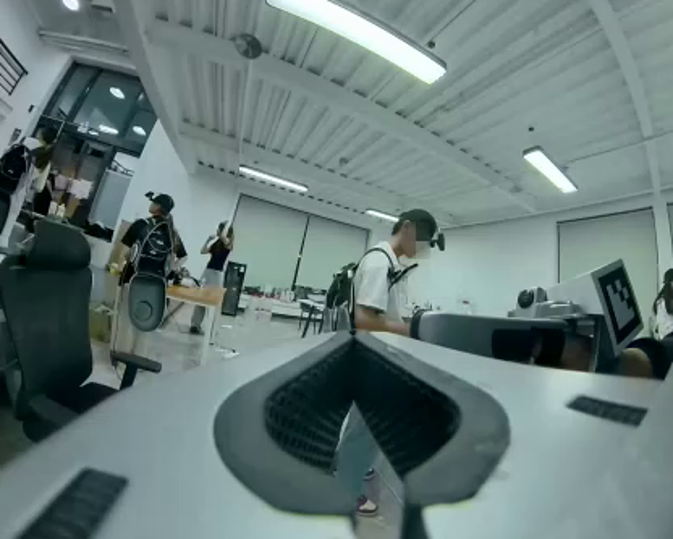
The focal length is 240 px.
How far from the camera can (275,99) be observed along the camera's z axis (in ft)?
7.336

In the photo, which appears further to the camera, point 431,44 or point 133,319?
point 133,319

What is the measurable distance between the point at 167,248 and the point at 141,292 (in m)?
0.408

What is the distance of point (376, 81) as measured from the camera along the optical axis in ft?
5.762

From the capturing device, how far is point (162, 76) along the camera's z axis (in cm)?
177.6

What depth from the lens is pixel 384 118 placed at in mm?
2096

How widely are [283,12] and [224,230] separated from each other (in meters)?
2.620

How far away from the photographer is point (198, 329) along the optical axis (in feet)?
10.492

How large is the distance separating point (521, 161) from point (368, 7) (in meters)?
2.601

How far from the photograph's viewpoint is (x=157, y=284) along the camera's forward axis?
174.4 cm

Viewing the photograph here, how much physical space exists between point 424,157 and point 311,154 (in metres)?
1.704

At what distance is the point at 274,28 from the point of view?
1.303 m

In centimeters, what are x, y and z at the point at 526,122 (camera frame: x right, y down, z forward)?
(191.1, -137.1, 172.9)

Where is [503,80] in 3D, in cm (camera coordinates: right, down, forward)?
(138.6, -147.6, 134.0)

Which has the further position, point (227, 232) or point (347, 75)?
point (227, 232)

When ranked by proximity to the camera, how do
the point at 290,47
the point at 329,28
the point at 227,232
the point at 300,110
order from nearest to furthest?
the point at 329,28 < the point at 290,47 < the point at 300,110 < the point at 227,232

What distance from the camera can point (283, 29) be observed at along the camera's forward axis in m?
1.314

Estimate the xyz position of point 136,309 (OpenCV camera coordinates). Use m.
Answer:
(-1.581, 0.392, 1.690)

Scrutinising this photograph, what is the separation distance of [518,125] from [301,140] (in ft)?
8.869

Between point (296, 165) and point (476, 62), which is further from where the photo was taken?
point (296, 165)

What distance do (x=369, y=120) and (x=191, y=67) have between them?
2.022 m

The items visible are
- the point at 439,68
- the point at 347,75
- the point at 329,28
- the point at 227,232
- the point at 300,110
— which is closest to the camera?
the point at 329,28

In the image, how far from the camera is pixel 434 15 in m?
0.980
